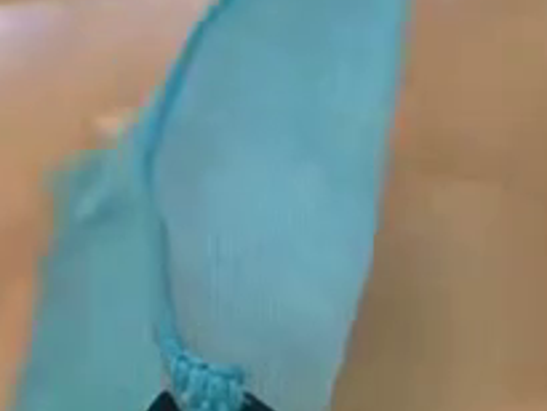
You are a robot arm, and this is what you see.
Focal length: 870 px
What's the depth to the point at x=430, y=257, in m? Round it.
The camera is 0.41 meters from the point at x=430, y=257.
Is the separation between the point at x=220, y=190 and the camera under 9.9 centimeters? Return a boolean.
False
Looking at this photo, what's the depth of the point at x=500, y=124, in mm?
I'd say 467 millimeters.
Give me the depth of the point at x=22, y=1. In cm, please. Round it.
Looks like 73 centimeters.
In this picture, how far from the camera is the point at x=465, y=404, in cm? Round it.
The camera is 34 centimeters from the point at x=465, y=404.
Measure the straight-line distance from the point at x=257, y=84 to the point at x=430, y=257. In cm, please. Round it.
My estimate is 27 centimeters.
